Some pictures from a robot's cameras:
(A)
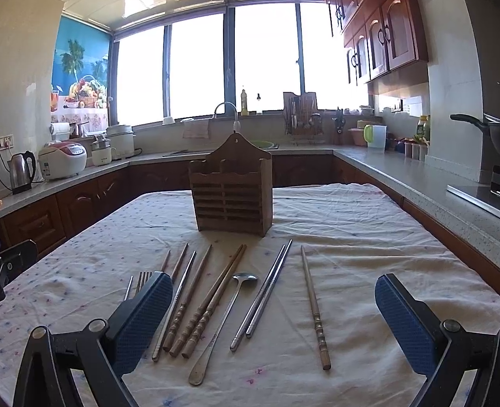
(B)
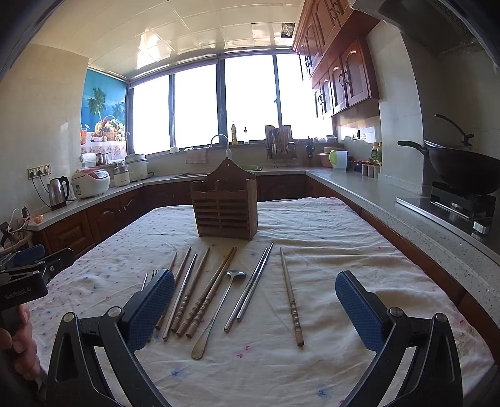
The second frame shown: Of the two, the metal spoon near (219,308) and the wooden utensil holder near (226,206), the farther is the wooden utensil holder.
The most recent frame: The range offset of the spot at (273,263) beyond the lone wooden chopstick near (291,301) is ten centimetres.
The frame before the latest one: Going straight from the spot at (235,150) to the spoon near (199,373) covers forty centimetres.
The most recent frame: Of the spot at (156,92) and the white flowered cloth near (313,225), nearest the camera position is the white flowered cloth near (313,225).
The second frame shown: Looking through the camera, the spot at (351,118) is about one hundred forty centimetres away.
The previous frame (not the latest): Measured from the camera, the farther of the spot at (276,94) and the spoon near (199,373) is the spot at (276,94).
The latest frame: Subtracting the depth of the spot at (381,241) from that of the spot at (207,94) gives one hundred fifty-nine centimetres.
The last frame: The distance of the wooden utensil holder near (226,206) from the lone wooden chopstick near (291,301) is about twenty-six centimetres.
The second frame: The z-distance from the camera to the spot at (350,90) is ninety-four centimetres.
